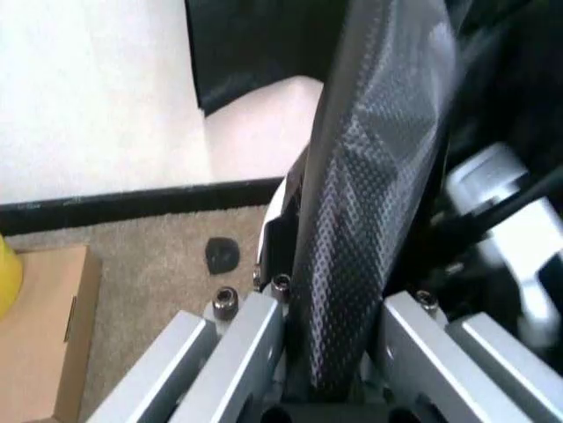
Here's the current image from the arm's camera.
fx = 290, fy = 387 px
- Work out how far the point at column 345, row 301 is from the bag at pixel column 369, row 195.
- 2.2 centimeters
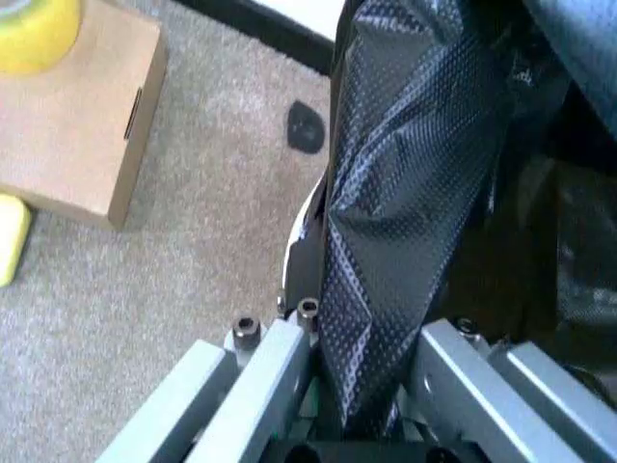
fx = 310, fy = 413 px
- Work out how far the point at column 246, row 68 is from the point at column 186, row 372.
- 43.9 centimeters
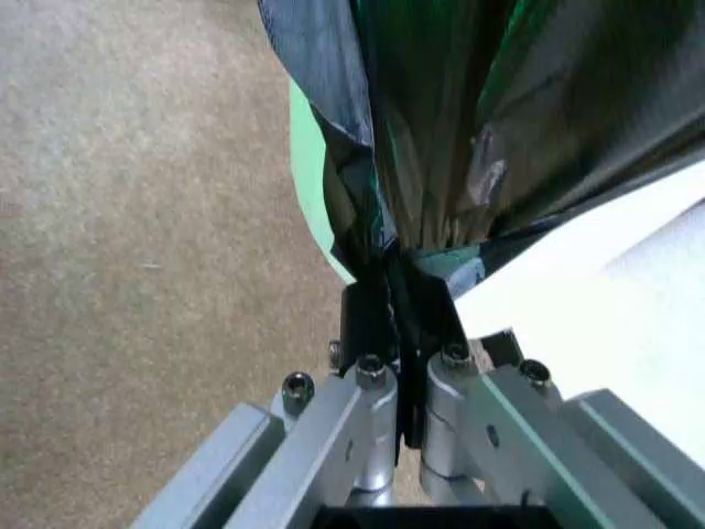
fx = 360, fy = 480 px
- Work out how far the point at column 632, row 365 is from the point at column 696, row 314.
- 7.2 centimeters
